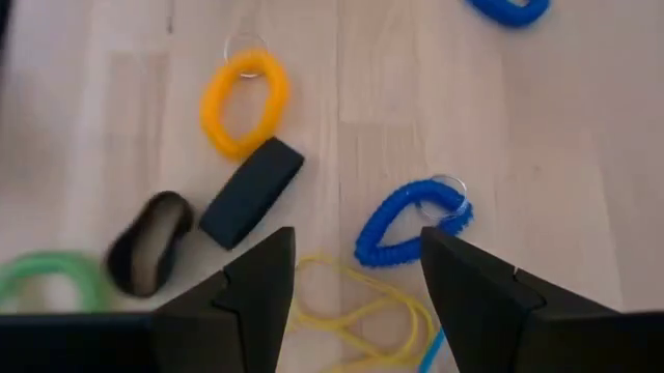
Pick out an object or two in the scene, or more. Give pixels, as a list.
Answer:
- blue ring (409,224)

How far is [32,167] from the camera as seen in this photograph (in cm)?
17.7

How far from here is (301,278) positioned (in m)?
0.167

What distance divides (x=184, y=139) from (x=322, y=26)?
100 mm

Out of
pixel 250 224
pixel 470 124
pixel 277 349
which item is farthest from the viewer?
pixel 470 124

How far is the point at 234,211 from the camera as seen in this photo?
161mm

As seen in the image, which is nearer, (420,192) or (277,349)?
(277,349)

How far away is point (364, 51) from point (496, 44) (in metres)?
0.076

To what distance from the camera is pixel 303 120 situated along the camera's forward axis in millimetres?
183

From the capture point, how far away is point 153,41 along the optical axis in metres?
0.191

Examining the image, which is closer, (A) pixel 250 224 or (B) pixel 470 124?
(A) pixel 250 224

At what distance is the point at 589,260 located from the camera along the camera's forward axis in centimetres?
17.0

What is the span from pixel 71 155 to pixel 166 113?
54 mm

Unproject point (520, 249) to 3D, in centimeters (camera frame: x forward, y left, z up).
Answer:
(17.1, -9.6, -3.3)

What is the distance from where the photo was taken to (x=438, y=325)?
163mm

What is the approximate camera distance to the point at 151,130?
181 mm

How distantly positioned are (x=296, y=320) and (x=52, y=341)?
138mm

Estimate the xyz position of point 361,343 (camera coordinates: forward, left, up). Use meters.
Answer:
(0.161, -0.015, -0.076)
